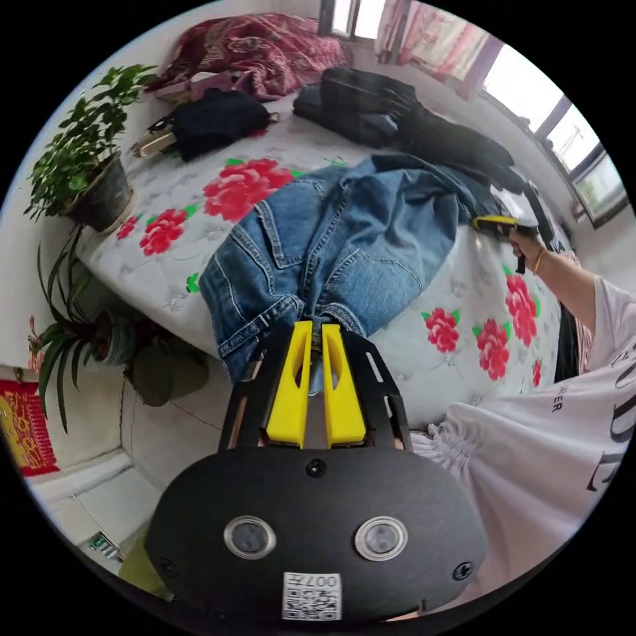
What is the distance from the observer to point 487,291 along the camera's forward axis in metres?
0.311

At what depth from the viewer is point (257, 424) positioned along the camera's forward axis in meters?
0.062

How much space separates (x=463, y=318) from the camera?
293 mm

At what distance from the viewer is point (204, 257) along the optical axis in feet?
0.875

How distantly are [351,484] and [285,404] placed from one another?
4.0 cm

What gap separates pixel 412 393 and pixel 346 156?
1.714 feet

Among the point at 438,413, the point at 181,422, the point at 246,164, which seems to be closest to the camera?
the point at 438,413

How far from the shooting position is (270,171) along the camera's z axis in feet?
1.020

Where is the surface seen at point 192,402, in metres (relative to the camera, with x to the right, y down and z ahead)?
(-0.811, 0.502, 0.952)

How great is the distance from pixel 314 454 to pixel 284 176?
43.6 cm

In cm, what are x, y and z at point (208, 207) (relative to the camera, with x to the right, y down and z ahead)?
(-22.3, -23.0, 28.7)

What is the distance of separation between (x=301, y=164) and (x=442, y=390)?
52.6 cm

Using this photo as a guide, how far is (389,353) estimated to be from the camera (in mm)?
265

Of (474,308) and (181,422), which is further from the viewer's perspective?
(181,422)

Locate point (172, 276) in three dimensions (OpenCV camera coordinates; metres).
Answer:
(-0.254, -0.080, 0.255)

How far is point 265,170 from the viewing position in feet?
1.019

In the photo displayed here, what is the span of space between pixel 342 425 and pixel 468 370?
1.124 feet

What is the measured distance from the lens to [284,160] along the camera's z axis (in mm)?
320

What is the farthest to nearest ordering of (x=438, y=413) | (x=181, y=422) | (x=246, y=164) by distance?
(x=181, y=422) > (x=246, y=164) > (x=438, y=413)

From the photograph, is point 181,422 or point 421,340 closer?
point 421,340

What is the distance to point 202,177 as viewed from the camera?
11.83 inches

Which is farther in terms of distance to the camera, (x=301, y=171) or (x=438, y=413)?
(x=301, y=171)

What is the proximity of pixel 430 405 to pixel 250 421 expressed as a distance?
11.63 inches
